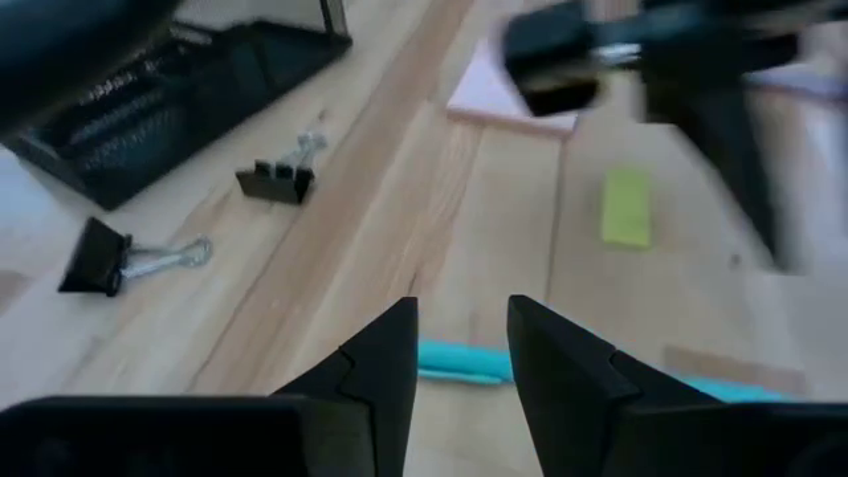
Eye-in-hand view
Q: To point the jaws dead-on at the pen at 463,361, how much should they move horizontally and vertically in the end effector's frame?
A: right 0.002 m, down 0.034 m
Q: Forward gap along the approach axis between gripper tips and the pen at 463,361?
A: 0.030 m
